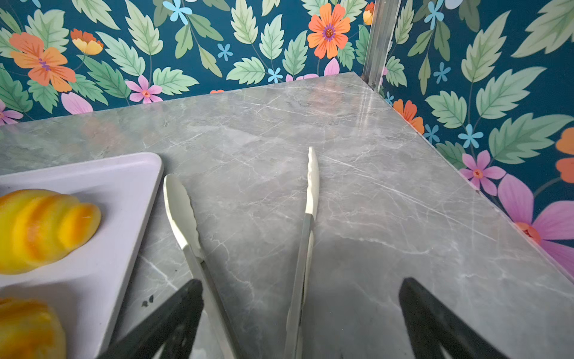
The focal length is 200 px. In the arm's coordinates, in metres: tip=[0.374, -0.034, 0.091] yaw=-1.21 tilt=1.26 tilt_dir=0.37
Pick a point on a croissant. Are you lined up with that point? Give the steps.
Croissant: at (64, 217)
Going straight down, the gripper lands at: (303, 326)
Error right in the image ≈ -0.215 m
Error up in the image ≈ 0.075 m
Image right, in the arm's axes = (cos(yaw), sin(yaw)) = (cos(-1.21), sin(-1.21)) = (0.353, -0.936)
Image up, in the arm's axes = (-sin(yaw), cos(yaw)) = (0.936, 0.353)
Move = error right * image right + error up * image up = -0.215 * (0.353, -0.936) + 0.075 * (0.936, 0.353) = (-0.006, 0.228) m
Target = tip + move = (0.374, -0.034) + (-0.006, 0.228) = (0.368, 0.194) m
Distance to move = sqrt((-0.006)^2 + 0.228^2) = 0.228 m
Lined up (within 0.02 m)? 0.228 >= 0.02, so no
